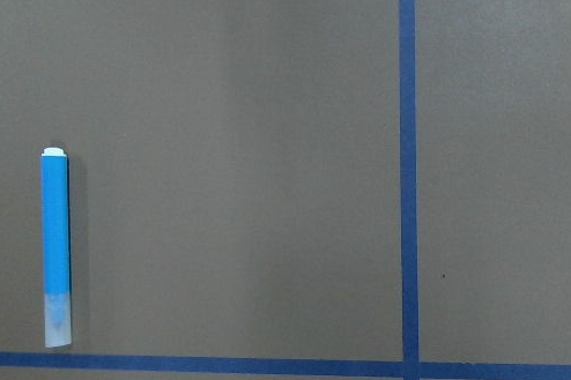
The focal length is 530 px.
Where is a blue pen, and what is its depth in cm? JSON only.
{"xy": [56, 214], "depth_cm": 35.9}
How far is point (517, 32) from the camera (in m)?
0.33
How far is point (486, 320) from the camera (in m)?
0.32
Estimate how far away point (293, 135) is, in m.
0.35
